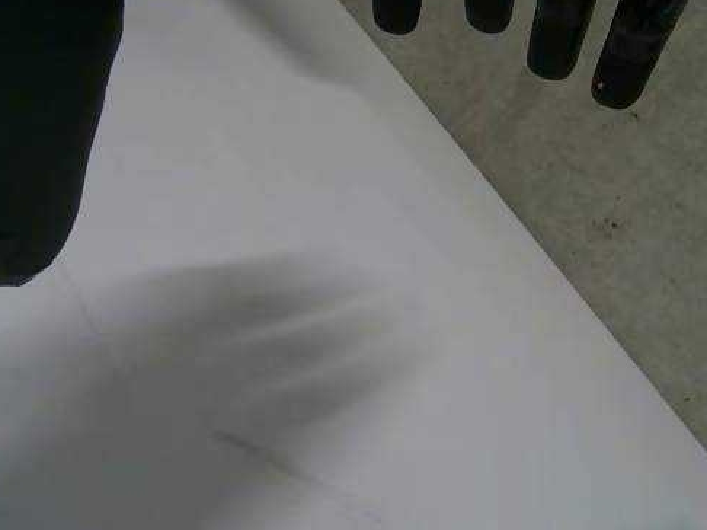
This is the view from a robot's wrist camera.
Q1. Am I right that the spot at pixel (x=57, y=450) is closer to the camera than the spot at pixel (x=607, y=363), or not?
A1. yes

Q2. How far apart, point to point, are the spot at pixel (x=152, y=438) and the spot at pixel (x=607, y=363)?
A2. Just about 47.1 cm.

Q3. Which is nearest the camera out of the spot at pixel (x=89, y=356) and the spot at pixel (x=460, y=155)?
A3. The spot at pixel (x=89, y=356), by the look of it.

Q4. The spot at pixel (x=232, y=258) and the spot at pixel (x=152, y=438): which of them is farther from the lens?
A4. It's the spot at pixel (x=232, y=258).

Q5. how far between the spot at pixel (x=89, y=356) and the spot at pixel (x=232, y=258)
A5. ~9.1 cm

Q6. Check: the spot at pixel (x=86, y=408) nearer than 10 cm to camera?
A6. no

